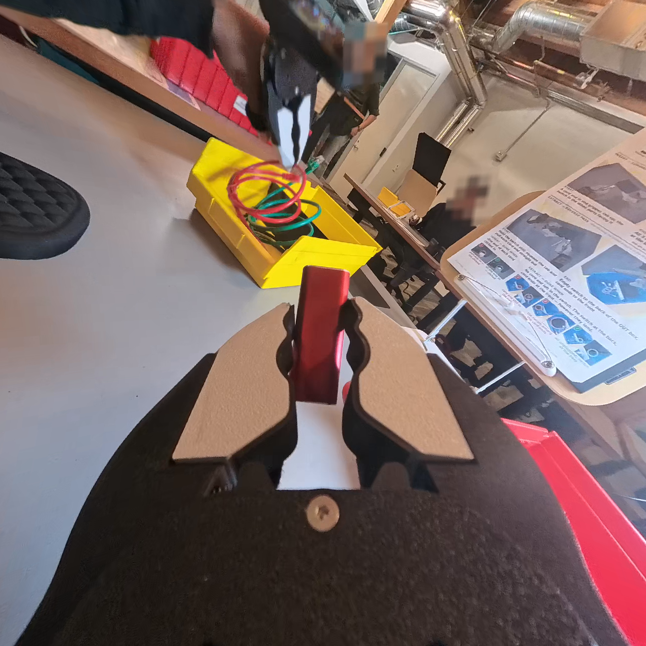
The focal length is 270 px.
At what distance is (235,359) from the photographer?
9.1cm

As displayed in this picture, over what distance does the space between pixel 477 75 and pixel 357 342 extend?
5526 mm

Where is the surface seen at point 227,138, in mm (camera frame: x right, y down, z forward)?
(-243, -471, 692)

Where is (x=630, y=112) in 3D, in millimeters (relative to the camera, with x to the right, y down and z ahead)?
(3568, -2439, 3146)

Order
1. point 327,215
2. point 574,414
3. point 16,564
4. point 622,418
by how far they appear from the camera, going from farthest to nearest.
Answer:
1. point 622,418
2. point 574,414
3. point 327,215
4. point 16,564

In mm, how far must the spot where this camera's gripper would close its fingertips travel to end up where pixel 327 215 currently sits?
515

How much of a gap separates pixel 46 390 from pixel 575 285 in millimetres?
633

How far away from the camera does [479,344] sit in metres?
1.626

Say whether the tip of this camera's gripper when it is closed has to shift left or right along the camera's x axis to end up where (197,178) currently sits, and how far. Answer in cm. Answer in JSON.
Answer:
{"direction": "left", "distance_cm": 17.9}

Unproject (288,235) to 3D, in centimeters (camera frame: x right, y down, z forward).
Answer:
(-6.1, -15.7, 48.4)

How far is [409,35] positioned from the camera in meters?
4.499

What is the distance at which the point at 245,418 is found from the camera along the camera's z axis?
7.1 cm

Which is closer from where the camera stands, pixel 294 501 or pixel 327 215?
pixel 294 501

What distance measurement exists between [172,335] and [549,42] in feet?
15.937

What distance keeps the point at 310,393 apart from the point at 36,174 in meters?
0.344

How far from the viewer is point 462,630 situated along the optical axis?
38 millimetres

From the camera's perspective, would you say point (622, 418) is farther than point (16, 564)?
Yes

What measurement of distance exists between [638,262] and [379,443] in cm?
57.7

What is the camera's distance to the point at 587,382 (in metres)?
0.382

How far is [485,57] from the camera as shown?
3.920 meters

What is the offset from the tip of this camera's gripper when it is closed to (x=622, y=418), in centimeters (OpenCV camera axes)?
(205.6, 66.3, 171.5)

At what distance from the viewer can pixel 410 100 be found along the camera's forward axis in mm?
4739

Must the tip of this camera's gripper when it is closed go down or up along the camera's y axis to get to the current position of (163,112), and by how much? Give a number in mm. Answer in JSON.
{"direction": "up", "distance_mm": 486}

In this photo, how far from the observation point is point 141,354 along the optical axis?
0.220 metres

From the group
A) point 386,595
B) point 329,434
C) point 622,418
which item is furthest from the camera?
point 622,418

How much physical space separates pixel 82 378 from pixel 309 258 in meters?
0.286
